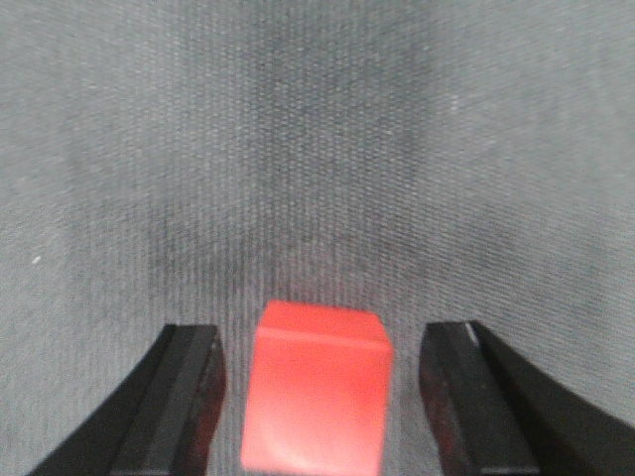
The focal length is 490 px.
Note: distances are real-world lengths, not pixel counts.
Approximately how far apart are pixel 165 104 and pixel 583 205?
0.141 metres

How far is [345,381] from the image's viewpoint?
0.386 ft

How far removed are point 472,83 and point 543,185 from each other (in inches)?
1.60

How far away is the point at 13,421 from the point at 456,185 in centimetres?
16.8

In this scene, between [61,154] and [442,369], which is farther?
[61,154]

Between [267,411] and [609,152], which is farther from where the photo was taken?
[609,152]

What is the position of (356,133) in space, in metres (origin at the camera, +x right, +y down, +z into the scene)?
(0.012, -0.027, 0.158)

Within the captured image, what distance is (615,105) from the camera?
150 millimetres

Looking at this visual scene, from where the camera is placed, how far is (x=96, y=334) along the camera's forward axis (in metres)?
0.163

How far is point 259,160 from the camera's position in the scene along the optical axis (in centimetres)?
16.6

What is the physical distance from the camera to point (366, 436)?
0.437 ft

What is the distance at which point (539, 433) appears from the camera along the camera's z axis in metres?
0.074

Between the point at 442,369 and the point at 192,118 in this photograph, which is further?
the point at 192,118

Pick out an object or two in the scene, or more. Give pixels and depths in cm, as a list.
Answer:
- magnetic block (317, 392): 11.9 cm

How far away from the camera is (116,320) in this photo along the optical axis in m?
0.165

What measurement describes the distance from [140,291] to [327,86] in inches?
3.59

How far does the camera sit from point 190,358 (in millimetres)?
97

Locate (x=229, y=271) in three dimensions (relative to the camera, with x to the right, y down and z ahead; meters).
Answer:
(-0.030, 0.018, 0.167)
